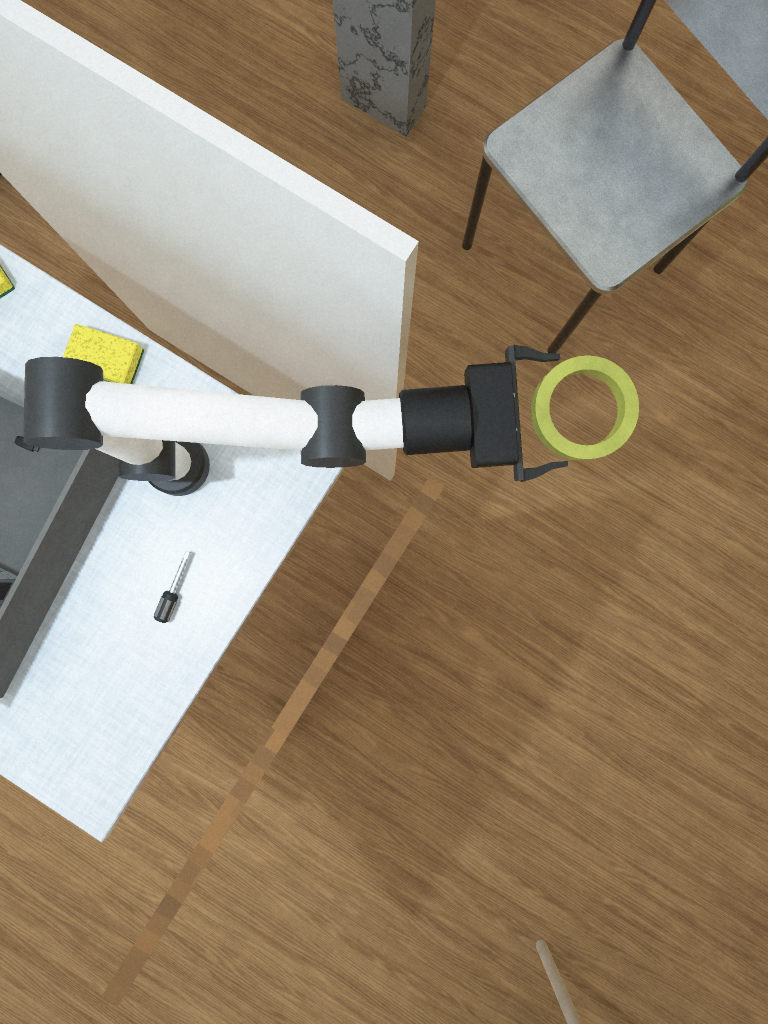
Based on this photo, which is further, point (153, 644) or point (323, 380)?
point (323, 380)

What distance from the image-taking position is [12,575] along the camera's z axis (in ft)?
3.236

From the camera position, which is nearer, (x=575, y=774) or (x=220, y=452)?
(x=220, y=452)

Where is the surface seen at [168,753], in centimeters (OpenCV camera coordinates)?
(-56.4, 63.2, 185.6)

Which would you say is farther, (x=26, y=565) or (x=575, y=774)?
(x=575, y=774)

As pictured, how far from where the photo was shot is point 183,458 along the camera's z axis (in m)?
0.941

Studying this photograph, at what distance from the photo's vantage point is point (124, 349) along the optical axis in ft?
3.269

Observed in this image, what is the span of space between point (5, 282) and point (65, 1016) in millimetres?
1808

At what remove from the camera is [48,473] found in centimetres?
100.9

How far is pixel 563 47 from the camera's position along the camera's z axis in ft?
6.676

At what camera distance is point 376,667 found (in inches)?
73.86

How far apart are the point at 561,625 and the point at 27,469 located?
1364 mm

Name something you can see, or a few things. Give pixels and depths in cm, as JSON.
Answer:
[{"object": "screwdriver", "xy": [170, 595], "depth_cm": 97.5}, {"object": "sponge", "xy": [105, 353], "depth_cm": 99.6}]

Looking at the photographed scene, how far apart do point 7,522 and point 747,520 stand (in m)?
1.764

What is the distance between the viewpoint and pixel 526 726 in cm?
186.2

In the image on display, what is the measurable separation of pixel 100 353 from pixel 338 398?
0.479 metres

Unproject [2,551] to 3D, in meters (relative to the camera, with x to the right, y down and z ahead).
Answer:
(-0.537, 0.056, 0.999)

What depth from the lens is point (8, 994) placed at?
5.912 feet
